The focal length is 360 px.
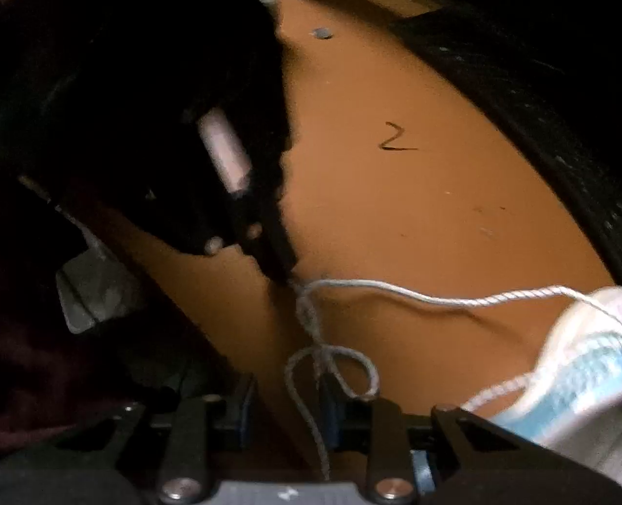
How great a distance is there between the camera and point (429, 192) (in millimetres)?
245

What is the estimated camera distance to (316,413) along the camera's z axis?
176 millimetres

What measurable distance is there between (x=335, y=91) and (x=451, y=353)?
0.701 ft

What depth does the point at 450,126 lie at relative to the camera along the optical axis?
277mm

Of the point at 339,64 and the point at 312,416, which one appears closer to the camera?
the point at 312,416

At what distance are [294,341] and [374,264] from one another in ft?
0.218

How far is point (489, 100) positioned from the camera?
0.913ft

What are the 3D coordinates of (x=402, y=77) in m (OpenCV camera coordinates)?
(0.083, -0.161, 0.297)

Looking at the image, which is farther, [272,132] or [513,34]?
[513,34]

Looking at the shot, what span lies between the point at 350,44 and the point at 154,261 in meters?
0.269

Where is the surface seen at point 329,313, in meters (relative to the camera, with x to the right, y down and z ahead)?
(0.010, 0.034, 0.199)

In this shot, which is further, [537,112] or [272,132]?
[537,112]

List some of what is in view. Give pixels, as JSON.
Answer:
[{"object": "lace strand", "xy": [311, 419]}, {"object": "shoe", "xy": [601, 369]}]

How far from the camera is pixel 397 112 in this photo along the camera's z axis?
0.275 meters

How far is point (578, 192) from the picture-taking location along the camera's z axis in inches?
9.80

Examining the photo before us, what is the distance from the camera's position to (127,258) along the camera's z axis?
0.653 feet

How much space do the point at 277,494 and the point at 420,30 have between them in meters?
0.386

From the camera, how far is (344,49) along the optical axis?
30.5 cm
